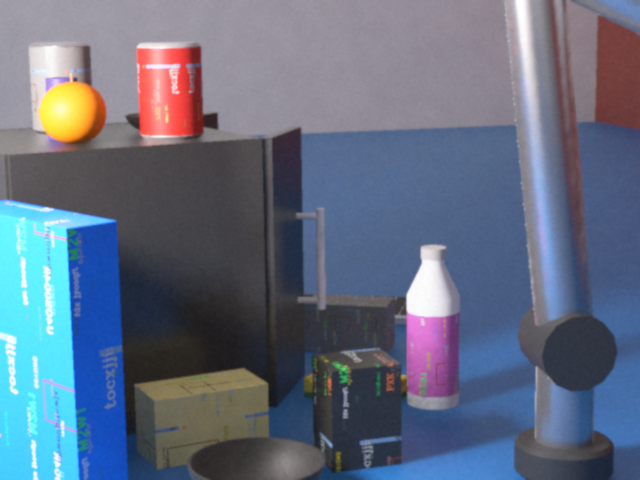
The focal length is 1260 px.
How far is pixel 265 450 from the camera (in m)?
1.278

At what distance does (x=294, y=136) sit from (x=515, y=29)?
429 mm

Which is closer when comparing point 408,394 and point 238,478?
point 238,478

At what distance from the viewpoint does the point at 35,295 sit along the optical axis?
117.2cm

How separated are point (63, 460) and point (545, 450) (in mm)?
474

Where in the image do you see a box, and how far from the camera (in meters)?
(357, 409), 1.300 meters

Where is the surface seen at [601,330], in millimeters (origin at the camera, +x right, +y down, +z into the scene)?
(276, 89, 1233)

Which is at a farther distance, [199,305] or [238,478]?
[199,305]

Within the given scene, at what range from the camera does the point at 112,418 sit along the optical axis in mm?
1179

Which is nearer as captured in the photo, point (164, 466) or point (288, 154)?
point (164, 466)

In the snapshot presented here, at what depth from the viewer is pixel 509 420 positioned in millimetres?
1462

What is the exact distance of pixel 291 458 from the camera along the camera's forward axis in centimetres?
126.8

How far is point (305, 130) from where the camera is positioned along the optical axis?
4.874 m

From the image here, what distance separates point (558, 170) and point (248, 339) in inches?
17.92

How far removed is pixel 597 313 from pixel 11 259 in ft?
3.488

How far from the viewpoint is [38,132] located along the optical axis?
1.541m

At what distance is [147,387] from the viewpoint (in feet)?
4.430

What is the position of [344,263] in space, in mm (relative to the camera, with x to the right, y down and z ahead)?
(46, 44, 2376)
